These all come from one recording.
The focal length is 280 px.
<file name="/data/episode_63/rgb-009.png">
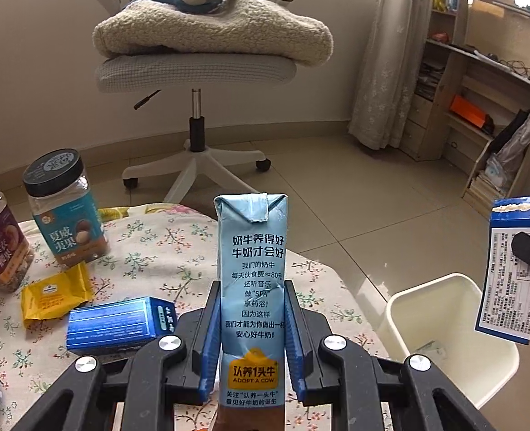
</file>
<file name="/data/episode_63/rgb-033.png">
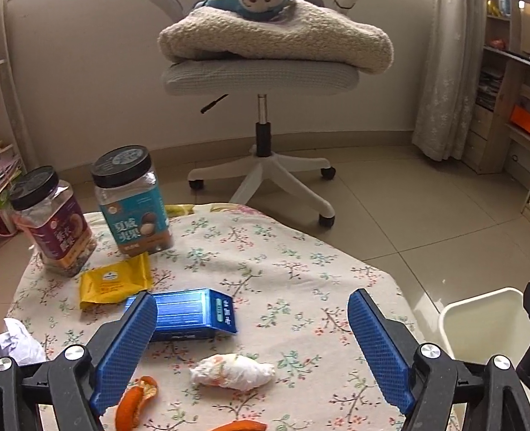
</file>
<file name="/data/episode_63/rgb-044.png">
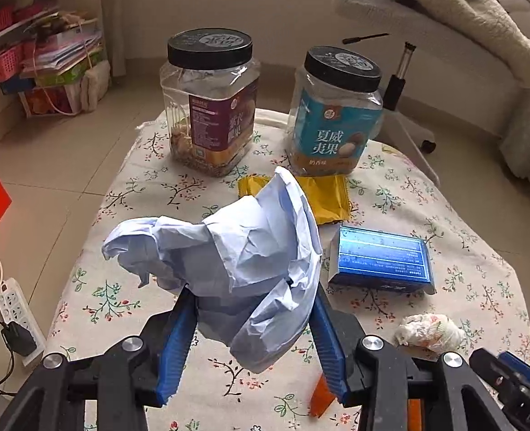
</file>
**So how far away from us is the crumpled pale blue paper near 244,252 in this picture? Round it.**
4 in

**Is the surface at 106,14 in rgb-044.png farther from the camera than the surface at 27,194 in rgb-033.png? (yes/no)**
yes

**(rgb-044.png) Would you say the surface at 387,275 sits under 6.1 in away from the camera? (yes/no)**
no

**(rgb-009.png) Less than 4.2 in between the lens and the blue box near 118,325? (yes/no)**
no

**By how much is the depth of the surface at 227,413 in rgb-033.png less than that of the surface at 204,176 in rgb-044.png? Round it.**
4 in

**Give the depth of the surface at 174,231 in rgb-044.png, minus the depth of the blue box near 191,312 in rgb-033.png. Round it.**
-8 in

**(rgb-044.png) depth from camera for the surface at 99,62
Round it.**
33 in

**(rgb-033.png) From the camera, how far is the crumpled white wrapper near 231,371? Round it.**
10 in

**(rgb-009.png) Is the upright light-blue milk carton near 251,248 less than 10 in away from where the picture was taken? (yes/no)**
yes

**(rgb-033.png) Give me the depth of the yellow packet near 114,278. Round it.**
14 in

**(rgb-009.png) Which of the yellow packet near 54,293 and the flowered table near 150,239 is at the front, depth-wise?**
the yellow packet

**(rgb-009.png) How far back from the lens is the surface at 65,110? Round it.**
35 in

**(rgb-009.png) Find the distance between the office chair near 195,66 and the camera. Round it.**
20 in

